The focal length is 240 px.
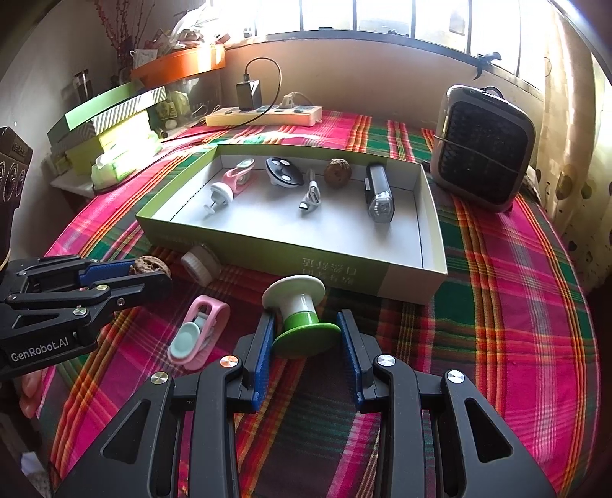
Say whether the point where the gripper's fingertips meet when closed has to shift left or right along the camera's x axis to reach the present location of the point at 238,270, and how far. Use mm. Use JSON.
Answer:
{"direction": "left", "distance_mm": 50}

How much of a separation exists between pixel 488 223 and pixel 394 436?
0.826 feet

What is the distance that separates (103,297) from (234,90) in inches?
26.87

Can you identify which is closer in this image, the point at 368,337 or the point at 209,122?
the point at 368,337

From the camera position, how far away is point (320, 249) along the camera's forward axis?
13.0 centimetres

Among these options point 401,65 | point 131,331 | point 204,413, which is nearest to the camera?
point 204,413

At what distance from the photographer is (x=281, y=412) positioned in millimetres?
105

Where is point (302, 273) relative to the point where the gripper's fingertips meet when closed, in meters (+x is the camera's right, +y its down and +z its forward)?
(-0.002, -0.026, 0.022)

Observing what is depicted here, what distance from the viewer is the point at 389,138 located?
1.152 feet

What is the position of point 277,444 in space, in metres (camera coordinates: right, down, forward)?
(-0.014, 0.096, 0.093)

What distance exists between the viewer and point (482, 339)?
121 mm

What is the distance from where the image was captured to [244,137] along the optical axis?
0.359 m

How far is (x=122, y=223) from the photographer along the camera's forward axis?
221 millimetres

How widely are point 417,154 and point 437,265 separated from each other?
0.850 feet

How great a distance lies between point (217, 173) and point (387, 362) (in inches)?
10.82

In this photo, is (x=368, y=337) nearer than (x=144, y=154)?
Yes

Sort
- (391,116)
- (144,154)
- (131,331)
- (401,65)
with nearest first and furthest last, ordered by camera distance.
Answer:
1. (131,331)
2. (144,154)
3. (401,65)
4. (391,116)

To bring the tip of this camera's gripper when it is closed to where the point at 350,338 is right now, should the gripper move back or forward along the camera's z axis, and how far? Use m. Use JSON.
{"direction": "back", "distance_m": 0.038}

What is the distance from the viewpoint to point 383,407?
2.52 inches

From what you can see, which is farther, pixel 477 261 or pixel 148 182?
pixel 148 182

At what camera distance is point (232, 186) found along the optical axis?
22.1 centimetres

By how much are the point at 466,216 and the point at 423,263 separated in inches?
4.11

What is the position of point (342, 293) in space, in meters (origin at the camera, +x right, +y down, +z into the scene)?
(0.025, 0.024, 0.154)

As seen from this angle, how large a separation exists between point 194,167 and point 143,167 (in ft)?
0.628

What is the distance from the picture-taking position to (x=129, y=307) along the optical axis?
0.102 m

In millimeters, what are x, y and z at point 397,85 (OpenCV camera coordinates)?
(217, -401, 411)

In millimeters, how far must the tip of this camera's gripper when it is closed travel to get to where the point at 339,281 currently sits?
35
